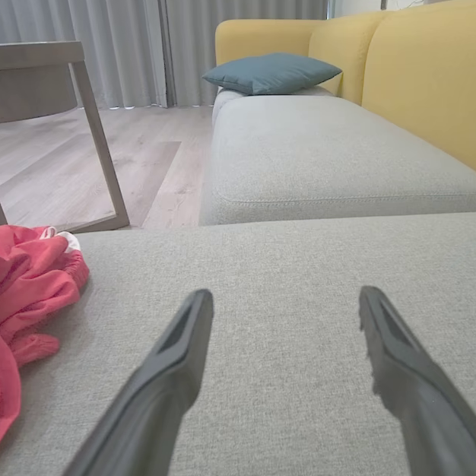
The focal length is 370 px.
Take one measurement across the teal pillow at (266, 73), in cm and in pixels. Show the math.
True size ≈ 66.2 cm
Edge pixels: (203, 76), (340, 71)
Size in the image = √((340 − 203)² + (76 − 71)²) = 137 px
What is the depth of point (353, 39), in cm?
162.9
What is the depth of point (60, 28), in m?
3.087
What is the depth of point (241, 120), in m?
1.098
